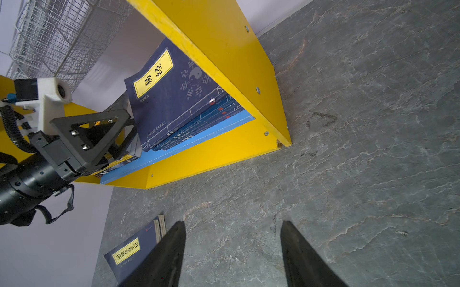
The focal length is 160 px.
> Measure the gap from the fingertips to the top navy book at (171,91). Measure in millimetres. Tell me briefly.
Around 215 millimeters to the top navy book at (171,91).
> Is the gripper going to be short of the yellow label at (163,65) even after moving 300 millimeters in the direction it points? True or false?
False.
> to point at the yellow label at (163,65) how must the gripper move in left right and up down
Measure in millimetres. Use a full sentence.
Move 106 millimeters to the left and 69 millimeters up to align with the yellow label at (163,65).
